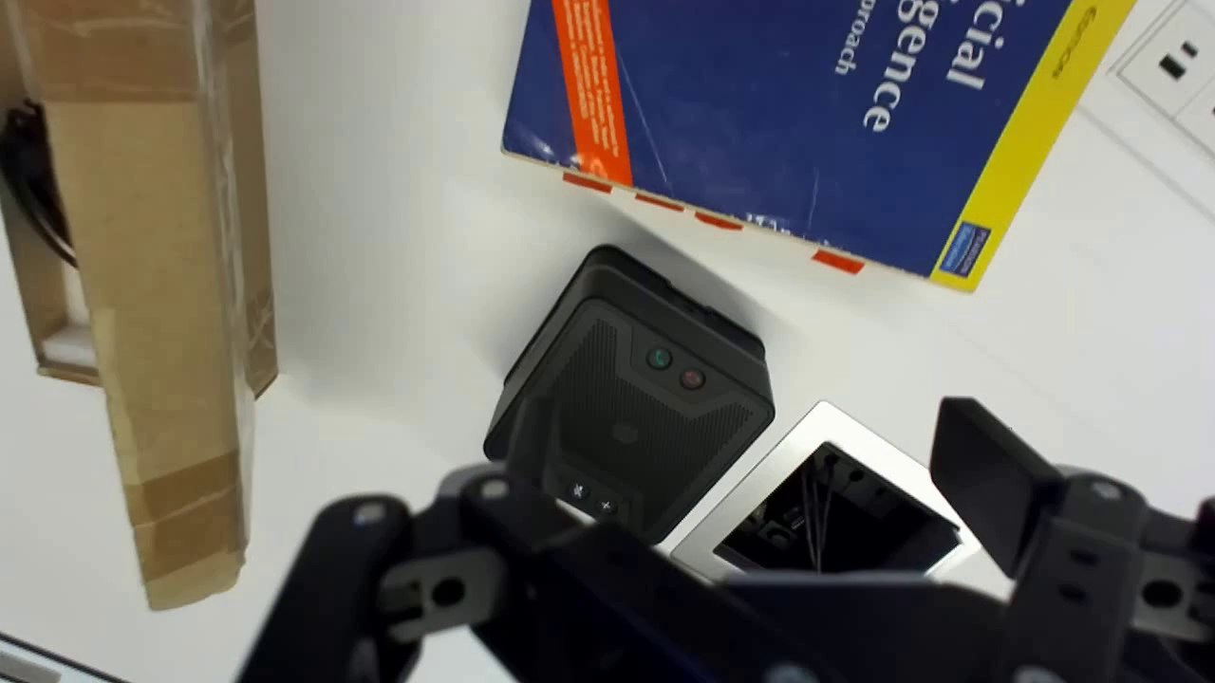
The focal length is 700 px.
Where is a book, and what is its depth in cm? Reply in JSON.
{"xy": [778, 124], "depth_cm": 31.7}
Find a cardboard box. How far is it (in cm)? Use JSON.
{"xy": [157, 333], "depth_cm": 24.2}
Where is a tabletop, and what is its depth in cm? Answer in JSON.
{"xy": [380, 313], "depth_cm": 42.2}
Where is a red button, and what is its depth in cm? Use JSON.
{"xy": [692, 379], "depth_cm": 34.6}
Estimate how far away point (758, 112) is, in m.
0.32
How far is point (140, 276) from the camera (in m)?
0.23
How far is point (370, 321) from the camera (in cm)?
42.5
